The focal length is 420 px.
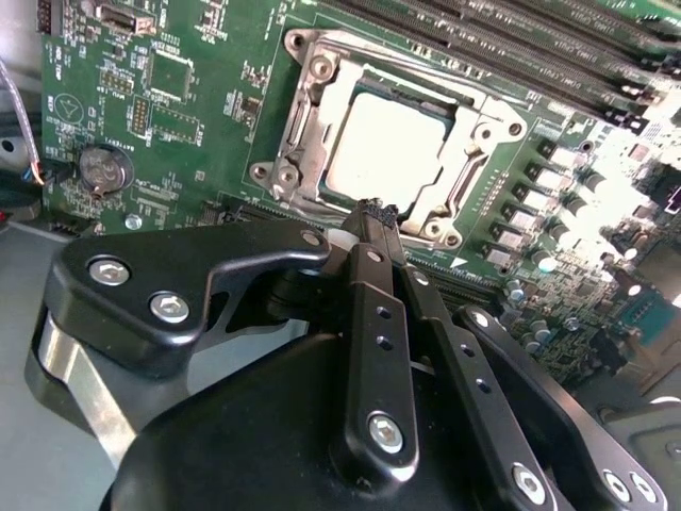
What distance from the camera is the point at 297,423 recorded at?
0.067 m

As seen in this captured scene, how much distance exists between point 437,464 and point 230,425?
3.5 centimetres

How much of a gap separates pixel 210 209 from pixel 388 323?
133mm

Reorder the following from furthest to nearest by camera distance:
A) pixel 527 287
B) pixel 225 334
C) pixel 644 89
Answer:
pixel 527 287 → pixel 644 89 → pixel 225 334

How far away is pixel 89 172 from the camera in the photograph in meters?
0.186

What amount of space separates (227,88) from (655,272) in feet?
0.677

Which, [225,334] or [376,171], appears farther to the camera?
[376,171]

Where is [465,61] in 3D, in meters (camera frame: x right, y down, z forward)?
(0.048, -0.073, 0.159)

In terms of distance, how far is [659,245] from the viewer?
0.194 meters

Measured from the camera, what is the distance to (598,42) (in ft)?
0.500

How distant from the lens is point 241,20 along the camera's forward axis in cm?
15.8

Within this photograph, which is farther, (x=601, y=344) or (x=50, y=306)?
(x=601, y=344)

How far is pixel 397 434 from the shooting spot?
6.4 centimetres

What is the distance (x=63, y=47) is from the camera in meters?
0.166

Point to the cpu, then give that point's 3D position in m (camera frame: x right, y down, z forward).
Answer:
[388,149], at (0.020, -0.042, 0.171)

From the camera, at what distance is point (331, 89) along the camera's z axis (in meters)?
0.161

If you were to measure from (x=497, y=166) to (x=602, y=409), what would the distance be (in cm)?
13.1

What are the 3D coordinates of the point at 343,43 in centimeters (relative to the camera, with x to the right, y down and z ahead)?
(0.1, -7.8, 15.5)
